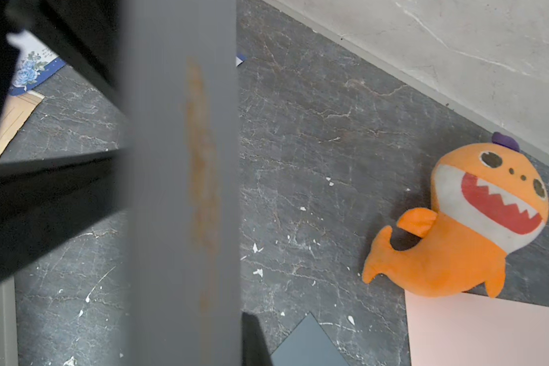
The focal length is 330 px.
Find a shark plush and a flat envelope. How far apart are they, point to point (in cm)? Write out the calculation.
Shark plush: pixel (469, 228), depth ≈ 35.4 cm
Flat envelope: pixel (500, 360), depth ≈ 36.7 cm
Offset in the image plane ≈ 14.7 cm
Depth offset = 36.7 - 35.4 = 1.3 cm
Total distance = √(offset in the image plane² + depth offset²) = √(14.7² + 1.3²) = 14.8 cm
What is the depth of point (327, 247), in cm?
39.0
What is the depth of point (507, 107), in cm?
50.0
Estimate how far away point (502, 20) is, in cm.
41.7
